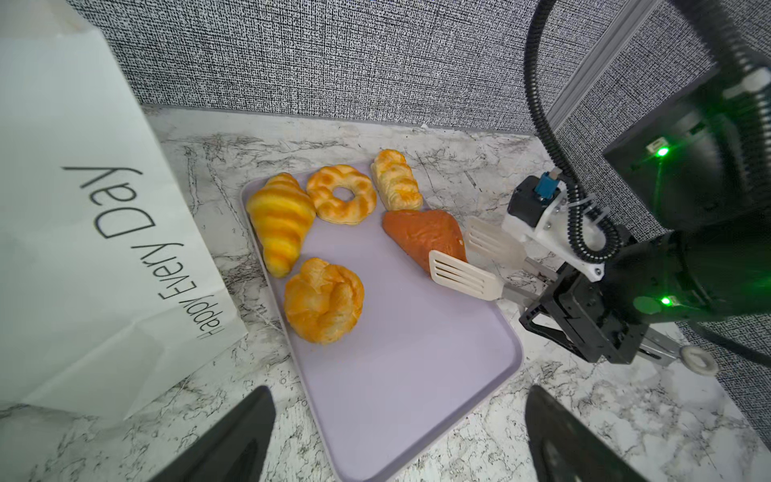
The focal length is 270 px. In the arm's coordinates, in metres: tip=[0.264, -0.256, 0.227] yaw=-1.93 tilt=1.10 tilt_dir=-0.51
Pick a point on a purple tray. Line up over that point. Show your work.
Purple tray: pixel (396, 354)
Going straight down, the gripper lands at: (332, 433)
Gap right in the picture ≈ 0.066 m
Gap up in the picture ≈ 0.074 m
Picture right, in the arm's axes = (cos(yaw), sin(yaw)) = (cos(-1.93), sin(-1.93)) = (-0.352, -0.936)
Picture up, in the arm's axes = (-sin(yaw), cos(yaw)) = (0.936, -0.352)
Move = gap right · picture right + gap up · picture up = 0.066 · (-0.352, -0.936) + 0.074 · (0.936, -0.352) = (0.046, -0.088) m
New position = tip + move = (0.264, -0.256) + (0.046, -0.088) = (0.310, -0.344) m
Length of the move = √(0.046² + (-0.088)²) = 0.099 m
Lined up before moving (within 0.02 m)? 0.099 ≥ 0.02, so no
